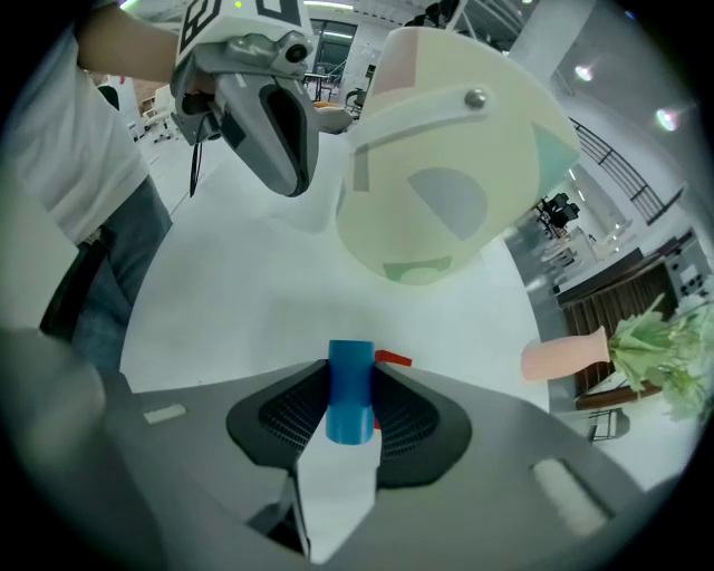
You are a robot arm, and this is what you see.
Distance of the surface at (300, 309) from the lens, in centimetres? Round it. Don't use digits.
Answer: Fourteen centimetres
Distance of the surface at (409, 127) from the lens, in centimetres? Round it. Don't use digits.
Answer: Seven centimetres
Distance of the surface at (250, 357) from the lens, in centimetres? Round it. Don't use digits.
Answer: Eleven centimetres
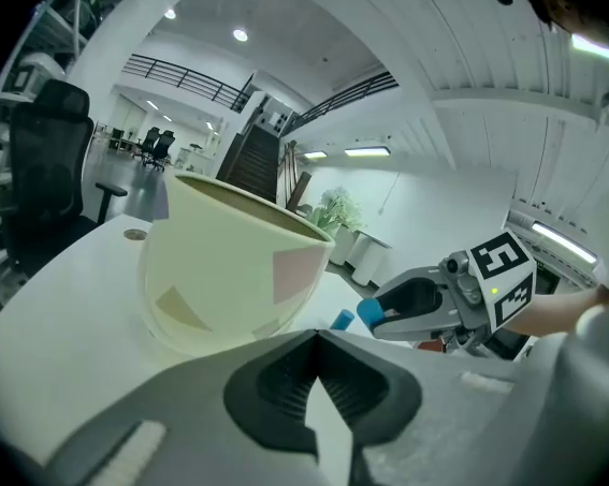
Distance of the surface at (460, 220) from the lens, in centimetres? Round it. Don't use digits.
Answer: One hundred sixty-nine centimetres
Distance of the surface at (416, 307) from the lens, in centimetres? Round it. Don't use digits.
Answer: Nineteen centimetres
Distance of the surface at (277, 166) from the lens, in centimetres? Round it. Don't use digits.
Answer: Four hundred twelve centimetres
